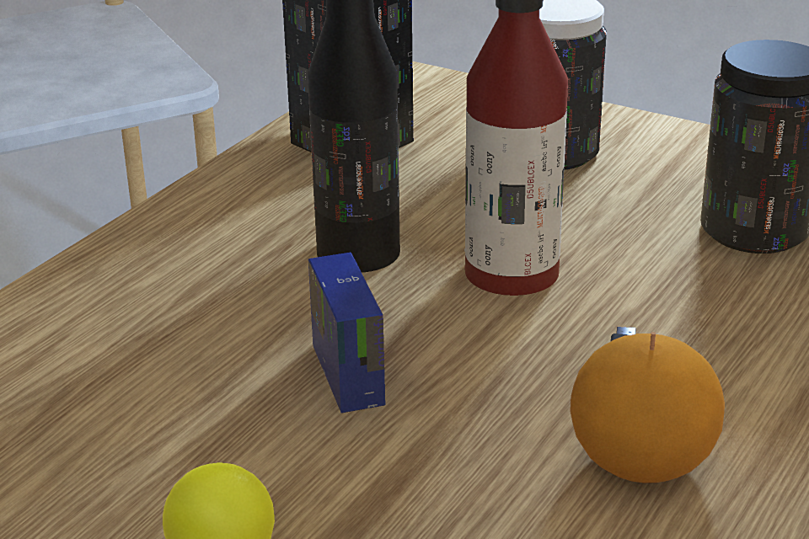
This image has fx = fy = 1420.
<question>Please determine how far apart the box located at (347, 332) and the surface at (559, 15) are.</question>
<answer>approximately 14.7 inches</answer>
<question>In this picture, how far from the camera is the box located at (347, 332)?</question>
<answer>approximately 32.4 inches</answer>
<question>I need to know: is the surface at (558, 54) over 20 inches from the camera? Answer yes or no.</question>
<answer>yes</answer>
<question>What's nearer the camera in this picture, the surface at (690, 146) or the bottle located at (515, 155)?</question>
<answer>the bottle located at (515, 155)</answer>
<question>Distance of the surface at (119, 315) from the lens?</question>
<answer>approximately 37.4 inches</answer>
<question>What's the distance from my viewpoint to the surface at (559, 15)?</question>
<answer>approximately 42.4 inches</answer>
